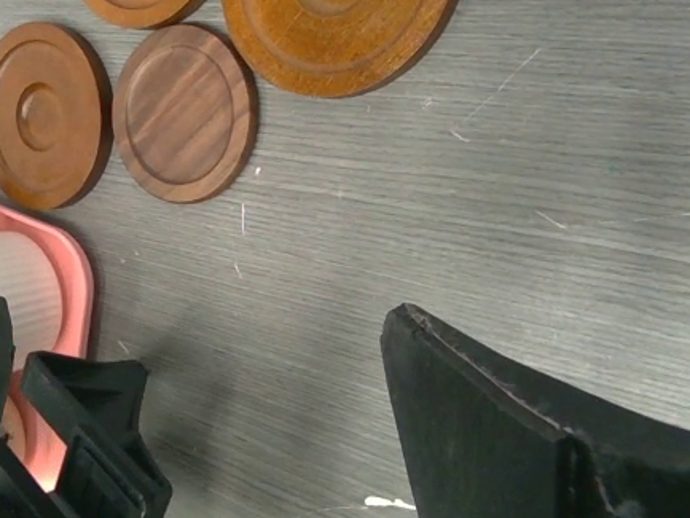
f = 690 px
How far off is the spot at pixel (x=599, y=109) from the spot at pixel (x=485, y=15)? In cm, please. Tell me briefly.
It's about 5.5 centimetres.
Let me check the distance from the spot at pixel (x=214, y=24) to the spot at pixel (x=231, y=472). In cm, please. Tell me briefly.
23.0 centimetres or so.
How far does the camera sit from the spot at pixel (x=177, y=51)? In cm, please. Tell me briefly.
Roughly 33.1 centimetres from the viewpoint.
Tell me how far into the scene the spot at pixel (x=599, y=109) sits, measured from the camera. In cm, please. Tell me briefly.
Its depth is about 26.7 centimetres.
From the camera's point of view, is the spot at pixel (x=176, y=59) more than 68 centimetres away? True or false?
False.
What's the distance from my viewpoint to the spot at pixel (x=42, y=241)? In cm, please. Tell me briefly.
About 39.3 centimetres.
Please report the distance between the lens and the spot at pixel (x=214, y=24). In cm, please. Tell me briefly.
Approximately 32.7 centimetres.
